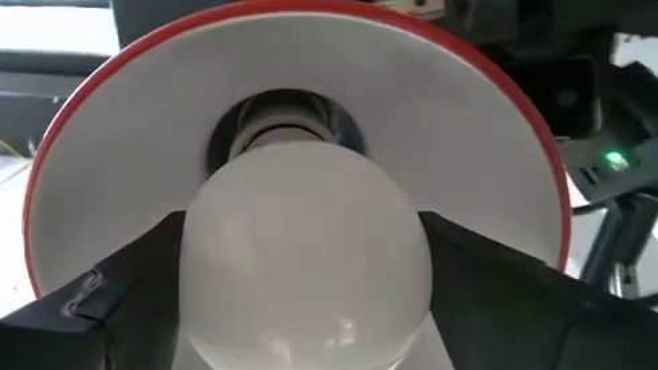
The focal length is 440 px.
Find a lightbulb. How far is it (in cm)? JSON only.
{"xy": [306, 256], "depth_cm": 8.8}
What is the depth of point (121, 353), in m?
0.065
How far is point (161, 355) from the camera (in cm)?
8.2
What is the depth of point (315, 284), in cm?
8.6
